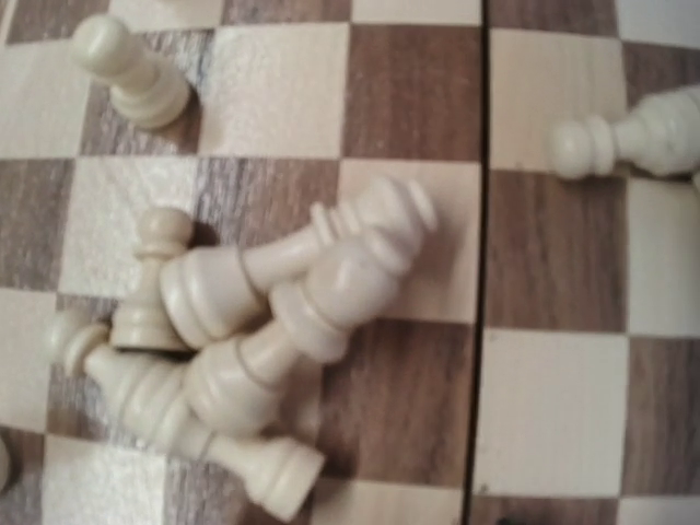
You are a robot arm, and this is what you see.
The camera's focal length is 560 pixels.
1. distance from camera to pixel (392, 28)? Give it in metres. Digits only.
0.112
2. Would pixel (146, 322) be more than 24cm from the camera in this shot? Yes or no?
no
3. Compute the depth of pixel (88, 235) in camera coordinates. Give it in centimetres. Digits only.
11.5
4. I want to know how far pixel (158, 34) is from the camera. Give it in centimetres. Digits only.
11.9
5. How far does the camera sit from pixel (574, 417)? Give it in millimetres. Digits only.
98
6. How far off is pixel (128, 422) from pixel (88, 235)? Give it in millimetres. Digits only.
44
